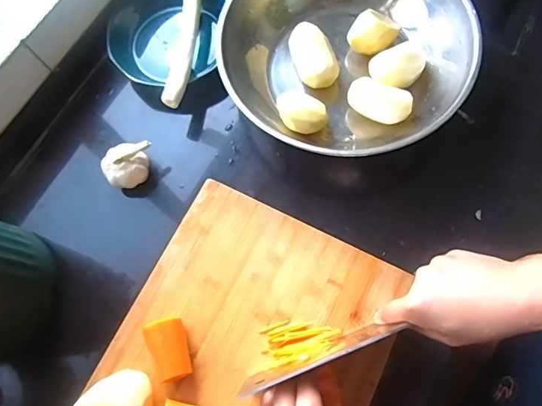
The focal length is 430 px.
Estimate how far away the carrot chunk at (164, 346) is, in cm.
43.9
